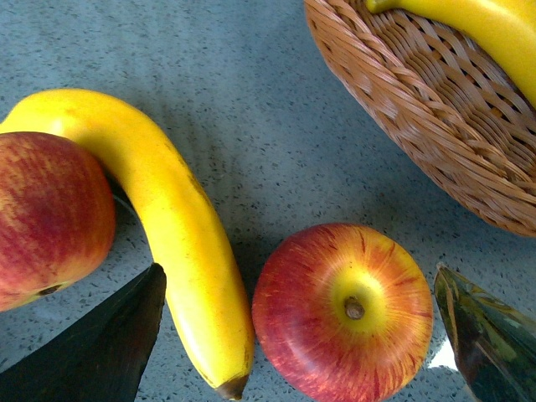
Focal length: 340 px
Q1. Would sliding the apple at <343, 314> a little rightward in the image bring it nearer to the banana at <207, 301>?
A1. no

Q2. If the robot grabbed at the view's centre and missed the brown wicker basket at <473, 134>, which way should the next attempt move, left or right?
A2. right

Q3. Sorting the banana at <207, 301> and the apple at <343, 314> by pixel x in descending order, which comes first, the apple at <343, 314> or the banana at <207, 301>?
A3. the apple

